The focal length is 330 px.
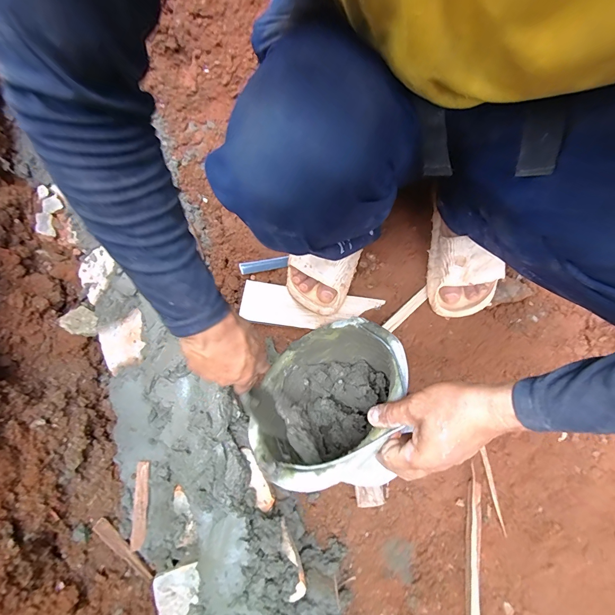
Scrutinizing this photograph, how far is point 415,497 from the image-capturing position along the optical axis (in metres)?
0.57

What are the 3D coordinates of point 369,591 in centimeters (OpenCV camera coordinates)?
(10.0, 46.1, 54.0)

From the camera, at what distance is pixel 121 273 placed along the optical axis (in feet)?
1.99

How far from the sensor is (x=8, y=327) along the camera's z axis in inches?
21.62

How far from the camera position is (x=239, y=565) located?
0.48m

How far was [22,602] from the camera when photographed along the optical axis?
1.377 ft

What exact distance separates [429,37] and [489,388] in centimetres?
27.3

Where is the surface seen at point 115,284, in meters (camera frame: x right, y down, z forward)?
(-0.353, -0.042, 0.612)

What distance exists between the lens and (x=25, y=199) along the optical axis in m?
0.66

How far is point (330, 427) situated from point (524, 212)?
400mm

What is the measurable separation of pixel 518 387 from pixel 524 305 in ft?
1.40

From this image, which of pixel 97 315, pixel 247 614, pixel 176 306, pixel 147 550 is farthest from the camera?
pixel 97 315

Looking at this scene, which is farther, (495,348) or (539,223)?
(495,348)

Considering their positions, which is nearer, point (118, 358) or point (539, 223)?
point (539, 223)

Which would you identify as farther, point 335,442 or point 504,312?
point 504,312

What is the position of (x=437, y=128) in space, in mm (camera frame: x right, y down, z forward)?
(124, -172, 319)

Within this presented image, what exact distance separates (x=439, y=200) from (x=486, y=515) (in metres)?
0.55

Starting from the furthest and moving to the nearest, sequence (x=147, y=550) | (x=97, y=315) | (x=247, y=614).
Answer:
(x=97, y=315) > (x=147, y=550) > (x=247, y=614)

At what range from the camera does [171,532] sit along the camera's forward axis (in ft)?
1.74

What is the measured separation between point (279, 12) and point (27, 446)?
2.111 ft

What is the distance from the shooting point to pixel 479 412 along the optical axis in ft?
0.97

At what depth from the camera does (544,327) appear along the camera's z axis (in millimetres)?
636

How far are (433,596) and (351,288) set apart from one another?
0.53 metres
